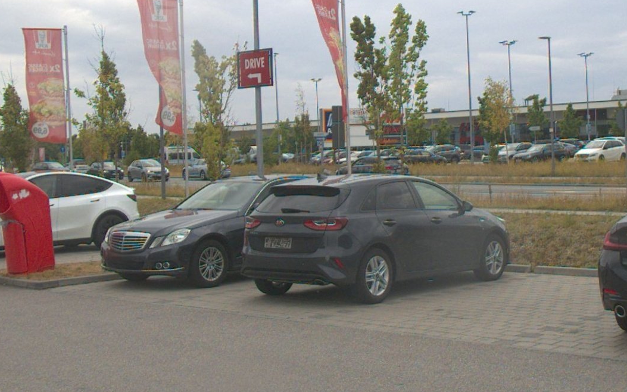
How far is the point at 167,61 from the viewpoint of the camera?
2894 cm

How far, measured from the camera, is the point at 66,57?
35.2m

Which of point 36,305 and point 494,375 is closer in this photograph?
point 494,375

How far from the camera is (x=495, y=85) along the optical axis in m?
55.6

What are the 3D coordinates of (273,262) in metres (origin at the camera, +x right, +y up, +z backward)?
(-0.46, -0.74, -11.30)

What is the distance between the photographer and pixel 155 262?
13040 mm

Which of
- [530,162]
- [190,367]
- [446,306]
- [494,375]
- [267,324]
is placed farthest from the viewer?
[530,162]

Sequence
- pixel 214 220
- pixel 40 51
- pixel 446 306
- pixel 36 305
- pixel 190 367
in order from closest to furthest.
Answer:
pixel 190 367, pixel 446 306, pixel 36 305, pixel 214 220, pixel 40 51

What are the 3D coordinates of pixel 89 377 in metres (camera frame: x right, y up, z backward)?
(-1.71, -1.32, -7.54)

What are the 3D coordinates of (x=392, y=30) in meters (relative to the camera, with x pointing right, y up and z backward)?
(1.71, 3.41, -20.56)

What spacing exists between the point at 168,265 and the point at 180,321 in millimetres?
2644

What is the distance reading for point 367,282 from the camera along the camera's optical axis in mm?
11039

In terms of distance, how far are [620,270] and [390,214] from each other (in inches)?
155

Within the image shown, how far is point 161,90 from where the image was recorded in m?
28.4

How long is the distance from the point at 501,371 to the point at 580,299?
13.3ft

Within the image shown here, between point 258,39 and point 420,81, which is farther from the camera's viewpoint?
point 420,81

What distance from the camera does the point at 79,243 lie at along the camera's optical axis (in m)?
20.0

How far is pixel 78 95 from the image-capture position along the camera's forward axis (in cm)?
3095

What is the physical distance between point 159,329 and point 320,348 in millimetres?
2174

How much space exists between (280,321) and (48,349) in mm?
2437

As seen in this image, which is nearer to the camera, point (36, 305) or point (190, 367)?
point (190, 367)

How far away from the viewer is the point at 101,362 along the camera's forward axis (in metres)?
8.16

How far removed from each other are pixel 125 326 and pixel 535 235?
1352 cm
